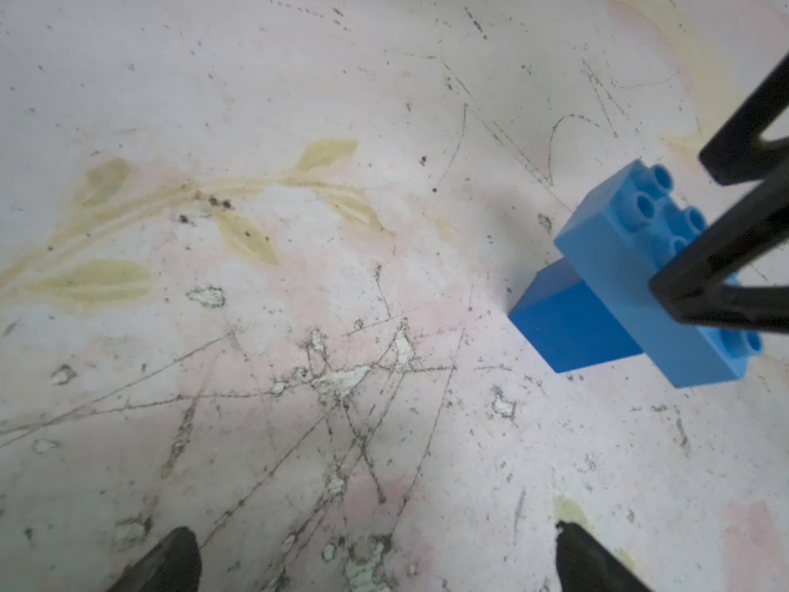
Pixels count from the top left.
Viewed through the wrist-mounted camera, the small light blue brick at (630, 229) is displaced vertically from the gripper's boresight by 6 centimetres up.
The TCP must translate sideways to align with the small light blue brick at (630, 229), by 7 centimetres to the right.
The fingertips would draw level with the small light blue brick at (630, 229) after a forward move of 5 centimetres.
